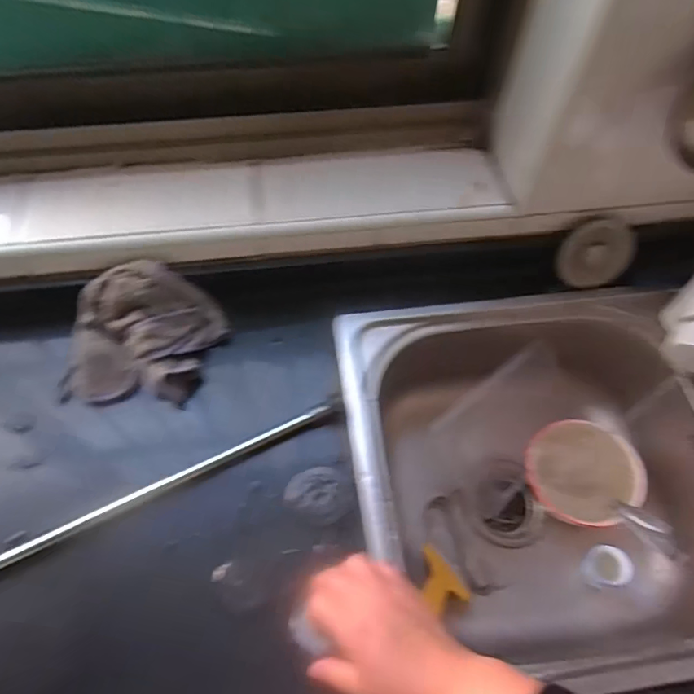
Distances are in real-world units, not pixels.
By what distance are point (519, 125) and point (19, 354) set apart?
102.6 cm

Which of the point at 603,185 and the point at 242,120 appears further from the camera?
the point at 603,185

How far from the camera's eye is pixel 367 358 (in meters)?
0.589

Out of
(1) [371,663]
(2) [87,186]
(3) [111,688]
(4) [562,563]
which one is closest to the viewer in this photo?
(1) [371,663]

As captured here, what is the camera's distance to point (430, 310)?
2.005ft

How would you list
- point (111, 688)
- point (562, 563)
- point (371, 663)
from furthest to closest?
point (562, 563), point (111, 688), point (371, 663)

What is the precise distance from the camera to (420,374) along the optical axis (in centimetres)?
73.7

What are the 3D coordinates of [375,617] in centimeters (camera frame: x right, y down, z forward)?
(2.1, 20.1, 39.4)

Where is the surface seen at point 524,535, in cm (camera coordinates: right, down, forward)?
(22.9, 24.4, 68.7)

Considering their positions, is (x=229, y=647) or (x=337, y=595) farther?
(x=229, y=647)

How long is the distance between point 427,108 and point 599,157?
0.238 metres

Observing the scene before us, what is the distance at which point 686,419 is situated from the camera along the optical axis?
0.609 metres

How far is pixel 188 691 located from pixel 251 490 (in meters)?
0.170

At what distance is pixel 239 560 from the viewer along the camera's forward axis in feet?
1.594

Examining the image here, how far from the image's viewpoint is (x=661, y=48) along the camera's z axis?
1.646 ft

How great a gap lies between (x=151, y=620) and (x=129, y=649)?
0.092 feet

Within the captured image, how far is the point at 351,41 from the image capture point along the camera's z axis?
1058 mm

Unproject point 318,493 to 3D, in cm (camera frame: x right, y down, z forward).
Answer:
(-2.7, 14.1, 51.2)

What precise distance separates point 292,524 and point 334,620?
0.374 ft

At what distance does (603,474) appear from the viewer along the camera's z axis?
64.0 cm

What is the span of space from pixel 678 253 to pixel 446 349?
1.034ft

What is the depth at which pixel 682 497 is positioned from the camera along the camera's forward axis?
25.26 inches
